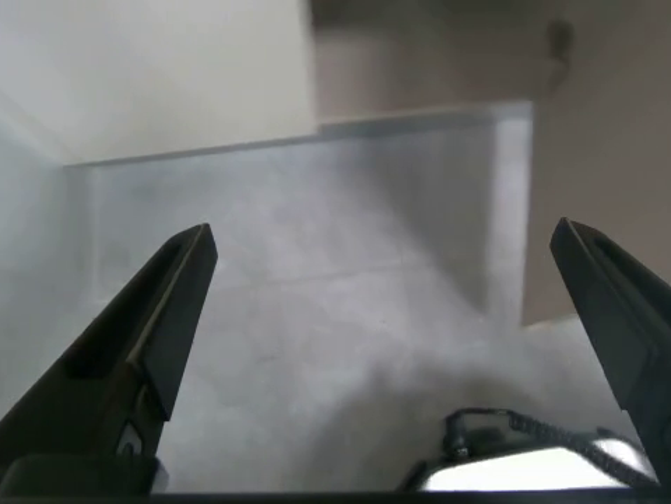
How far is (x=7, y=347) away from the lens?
0.605 meters

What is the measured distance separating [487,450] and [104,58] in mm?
643

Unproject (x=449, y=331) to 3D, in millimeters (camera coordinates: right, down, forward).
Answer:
(200, 138, 790)

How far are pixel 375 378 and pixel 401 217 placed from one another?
29.5cm

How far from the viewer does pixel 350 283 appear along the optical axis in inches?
32.22

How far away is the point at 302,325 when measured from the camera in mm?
798

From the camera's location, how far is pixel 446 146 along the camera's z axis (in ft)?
2.878

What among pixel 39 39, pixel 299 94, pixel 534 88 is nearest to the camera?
pixel 39 39

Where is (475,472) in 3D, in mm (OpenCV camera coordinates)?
(162, 254, 514)

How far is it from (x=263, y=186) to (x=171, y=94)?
0.901 ft

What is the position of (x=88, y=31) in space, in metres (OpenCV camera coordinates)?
(-0.265, -0.237, 0.498)

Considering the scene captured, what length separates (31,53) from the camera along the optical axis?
0.523 meters

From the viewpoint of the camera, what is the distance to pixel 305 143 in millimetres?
877

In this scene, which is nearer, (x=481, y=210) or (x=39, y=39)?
(x=39, y=39)

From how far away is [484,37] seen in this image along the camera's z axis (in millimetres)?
797

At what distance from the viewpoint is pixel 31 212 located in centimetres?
68.6

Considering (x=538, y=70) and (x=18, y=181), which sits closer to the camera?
(x=18, y=181)

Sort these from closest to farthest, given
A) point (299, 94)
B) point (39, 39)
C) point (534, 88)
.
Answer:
point (39, 39)
point (299, 94)
point (534, 88)

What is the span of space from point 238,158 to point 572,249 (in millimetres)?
817

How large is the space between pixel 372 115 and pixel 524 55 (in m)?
0.301

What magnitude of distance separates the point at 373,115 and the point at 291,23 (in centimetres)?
25.9

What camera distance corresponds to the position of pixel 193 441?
0.744 metres

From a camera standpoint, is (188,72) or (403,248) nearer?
(188,72)
